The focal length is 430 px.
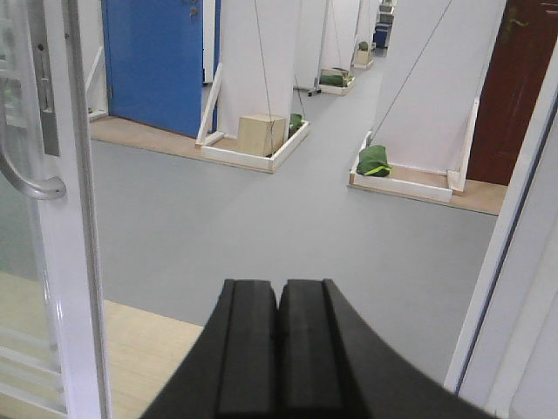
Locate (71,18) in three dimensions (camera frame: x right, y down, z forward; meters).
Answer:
(-0.256, -0.215, 0.530)

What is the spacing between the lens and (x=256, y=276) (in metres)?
1.83

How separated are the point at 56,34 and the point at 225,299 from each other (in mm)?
543

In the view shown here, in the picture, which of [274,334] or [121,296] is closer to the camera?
[274,334]

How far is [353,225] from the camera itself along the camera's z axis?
2302 mm

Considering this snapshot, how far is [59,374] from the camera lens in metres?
0.79

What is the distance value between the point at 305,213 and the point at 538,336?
1886 millimetres

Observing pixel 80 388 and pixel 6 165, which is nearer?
pixel 6 165

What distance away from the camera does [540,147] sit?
0.44 m

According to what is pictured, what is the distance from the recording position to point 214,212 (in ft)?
7.51

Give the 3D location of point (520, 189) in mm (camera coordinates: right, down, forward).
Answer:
(266, -6, 487)

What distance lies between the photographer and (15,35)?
1.768ft

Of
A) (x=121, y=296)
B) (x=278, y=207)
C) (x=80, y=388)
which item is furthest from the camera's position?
(x=278, y=207)

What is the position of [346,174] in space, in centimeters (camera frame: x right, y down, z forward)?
(45.4, -14.8, 302.3)

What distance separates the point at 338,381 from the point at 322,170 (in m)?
2.98

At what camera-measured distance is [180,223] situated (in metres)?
2.15

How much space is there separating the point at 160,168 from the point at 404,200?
5.112 feet

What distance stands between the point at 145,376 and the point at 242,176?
1.68 meters

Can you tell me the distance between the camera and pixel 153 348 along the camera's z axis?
1.35m

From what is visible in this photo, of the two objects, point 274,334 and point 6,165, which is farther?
point 6,165

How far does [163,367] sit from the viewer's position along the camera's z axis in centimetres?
128.2

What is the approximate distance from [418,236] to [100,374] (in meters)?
1.82

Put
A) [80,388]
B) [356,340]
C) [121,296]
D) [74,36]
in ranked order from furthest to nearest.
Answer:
[121,296] > [80,388] > [74,36] > [356,340]
